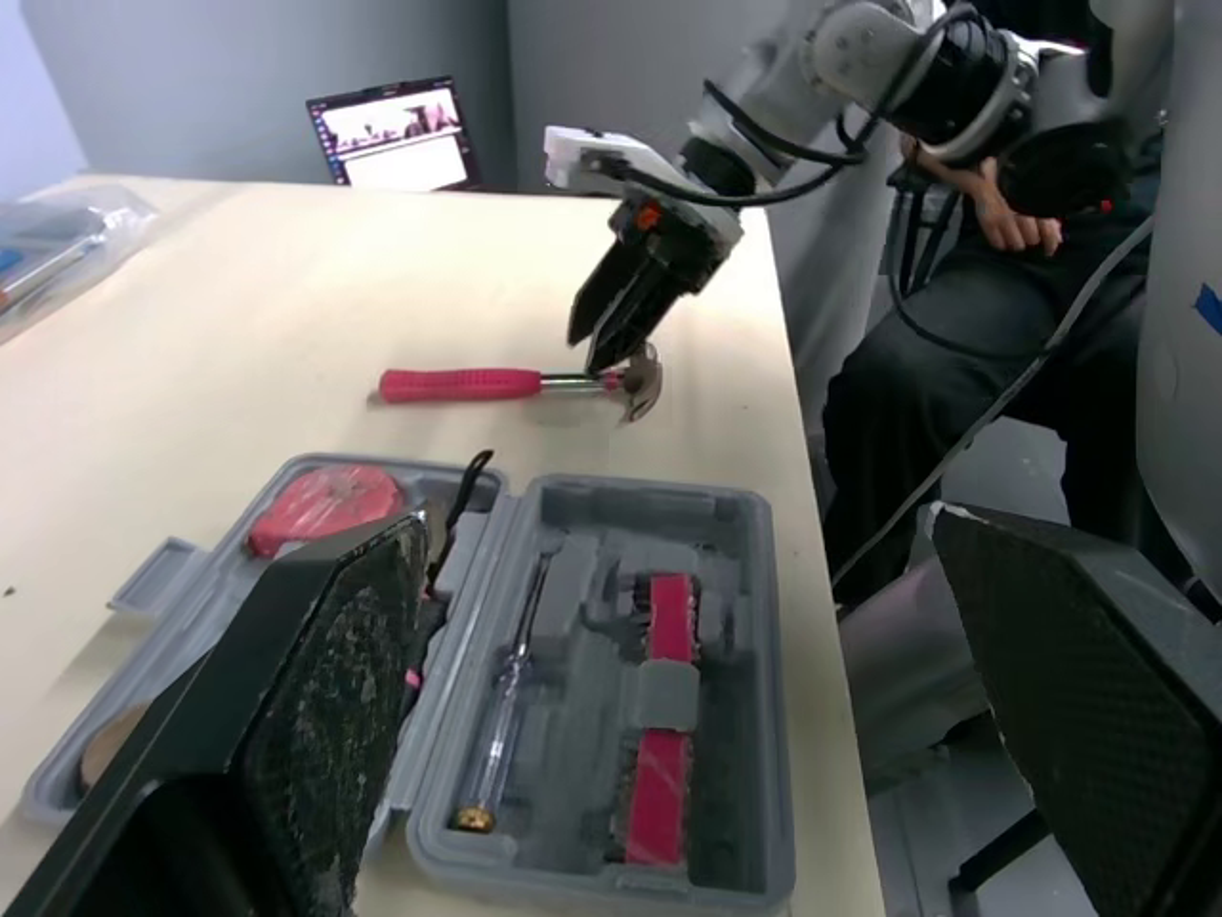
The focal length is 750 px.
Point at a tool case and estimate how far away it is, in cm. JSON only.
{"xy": [608, 533], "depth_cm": 35.7}
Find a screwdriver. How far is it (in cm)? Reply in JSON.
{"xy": [485, 788], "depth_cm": 25.4}
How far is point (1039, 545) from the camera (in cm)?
7.8
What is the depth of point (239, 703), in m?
0.059
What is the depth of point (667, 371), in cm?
48.9
